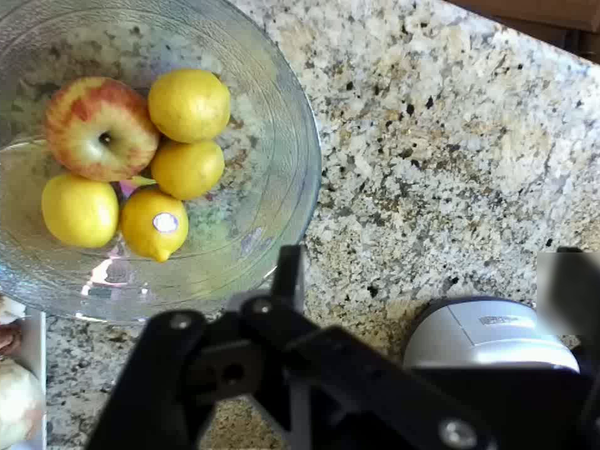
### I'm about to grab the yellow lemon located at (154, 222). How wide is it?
59 millimeters

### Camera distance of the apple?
359 millimeters.

